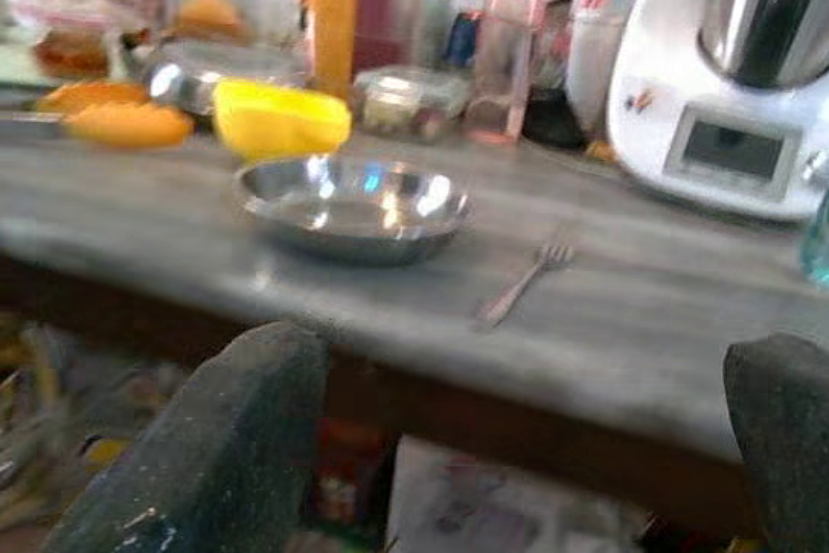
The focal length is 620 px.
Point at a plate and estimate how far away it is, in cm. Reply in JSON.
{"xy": [352, 209], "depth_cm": 44.7}
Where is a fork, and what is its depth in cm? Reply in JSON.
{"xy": [521, 284], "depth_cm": 39.2}
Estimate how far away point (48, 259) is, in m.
0.358
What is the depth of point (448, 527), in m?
0.817
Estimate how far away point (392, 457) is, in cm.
101.7
